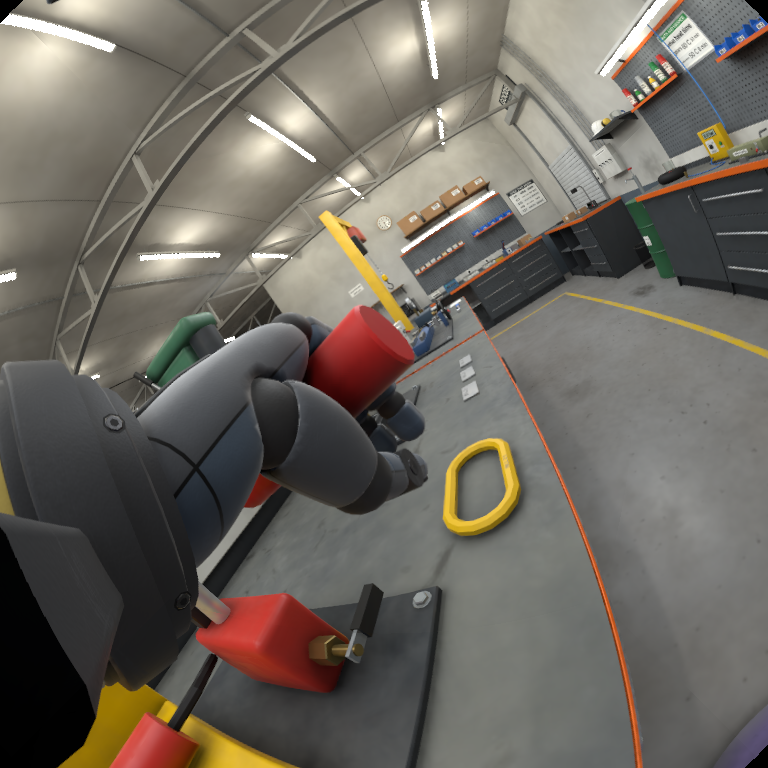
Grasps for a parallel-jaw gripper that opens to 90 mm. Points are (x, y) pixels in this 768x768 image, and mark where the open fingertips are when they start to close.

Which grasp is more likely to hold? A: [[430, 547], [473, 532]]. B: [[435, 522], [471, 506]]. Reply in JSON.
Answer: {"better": "B", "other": "finger_hits_object"}

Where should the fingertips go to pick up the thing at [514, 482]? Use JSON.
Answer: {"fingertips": [[497, 477], [524, 464]]}

